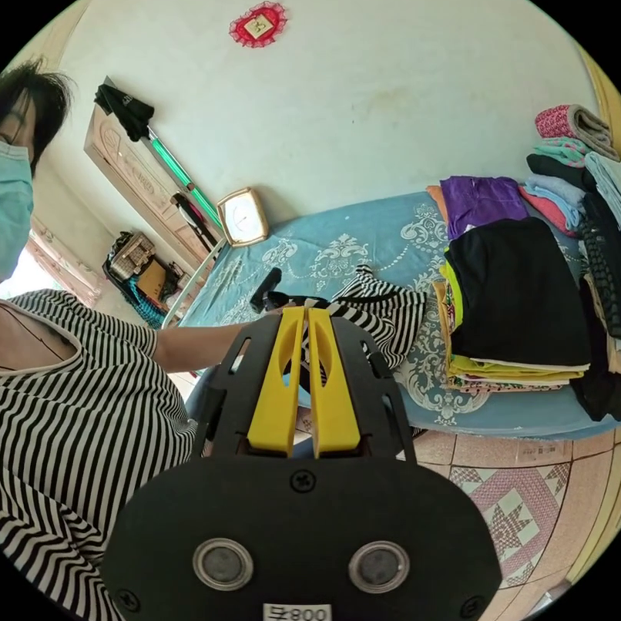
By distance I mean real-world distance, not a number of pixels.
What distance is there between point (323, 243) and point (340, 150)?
624 millimetres

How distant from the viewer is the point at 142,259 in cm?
250.4

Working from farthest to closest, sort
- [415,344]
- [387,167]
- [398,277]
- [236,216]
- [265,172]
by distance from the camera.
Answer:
[236,216] > [265,172] > [387,167] > [398,277] > [415,344]

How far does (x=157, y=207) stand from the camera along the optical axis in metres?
2.08

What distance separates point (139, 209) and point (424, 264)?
3.28m

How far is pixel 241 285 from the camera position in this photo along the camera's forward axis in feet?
4.83

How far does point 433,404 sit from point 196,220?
7.323 ft

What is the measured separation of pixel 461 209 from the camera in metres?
0.82

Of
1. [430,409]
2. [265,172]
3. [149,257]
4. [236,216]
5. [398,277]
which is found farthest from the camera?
[149,257]

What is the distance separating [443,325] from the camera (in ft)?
2.18

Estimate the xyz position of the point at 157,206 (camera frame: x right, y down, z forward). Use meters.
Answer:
(-1.869, -1.285, 2.068)

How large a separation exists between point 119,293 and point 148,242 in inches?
52.61

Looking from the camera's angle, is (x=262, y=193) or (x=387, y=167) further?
(x=262, y=193)

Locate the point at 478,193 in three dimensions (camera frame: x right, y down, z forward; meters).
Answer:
(0.877, -0.605, 0.829)

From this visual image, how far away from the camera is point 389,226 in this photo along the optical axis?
3.693ft

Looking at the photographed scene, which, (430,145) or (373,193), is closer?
(430,145)

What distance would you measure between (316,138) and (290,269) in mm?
872

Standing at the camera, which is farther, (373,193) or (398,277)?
(373,193)

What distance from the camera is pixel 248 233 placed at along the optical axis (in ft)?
5.83

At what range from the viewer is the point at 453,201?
2.903ft

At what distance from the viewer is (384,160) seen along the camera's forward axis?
1.12 meters

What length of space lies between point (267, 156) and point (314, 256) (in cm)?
84.8

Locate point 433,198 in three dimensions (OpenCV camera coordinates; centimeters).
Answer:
(73.3, -66.2, 106.6)
